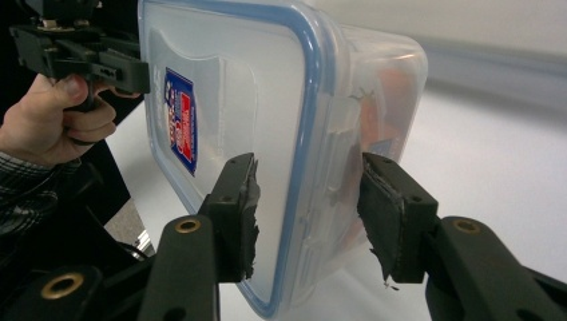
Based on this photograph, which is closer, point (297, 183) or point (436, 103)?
point (297, 183)

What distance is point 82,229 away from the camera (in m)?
0.412

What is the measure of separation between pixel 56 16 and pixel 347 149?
0.281m

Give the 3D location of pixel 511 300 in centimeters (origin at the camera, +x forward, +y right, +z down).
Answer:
(4.7, 3.8, 2.3)

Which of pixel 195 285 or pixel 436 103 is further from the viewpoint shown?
pixel 436 103

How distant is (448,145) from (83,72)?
0.268 metres

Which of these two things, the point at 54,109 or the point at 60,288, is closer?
the point at 60,288

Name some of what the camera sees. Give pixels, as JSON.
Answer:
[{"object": "box", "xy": [268, 100]}]

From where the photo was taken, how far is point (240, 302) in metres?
0.215

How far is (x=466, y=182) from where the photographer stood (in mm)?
183

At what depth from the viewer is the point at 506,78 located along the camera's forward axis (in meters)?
0.207

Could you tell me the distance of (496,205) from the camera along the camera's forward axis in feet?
0.553

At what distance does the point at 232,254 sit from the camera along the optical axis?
7.3 centimetres

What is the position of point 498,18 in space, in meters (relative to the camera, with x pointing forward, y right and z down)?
(0.219, 0.163, -0.108)

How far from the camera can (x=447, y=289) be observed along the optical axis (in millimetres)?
63

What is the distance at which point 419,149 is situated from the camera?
210mm

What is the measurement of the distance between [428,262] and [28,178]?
38.3cm

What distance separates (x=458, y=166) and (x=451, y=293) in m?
0.154
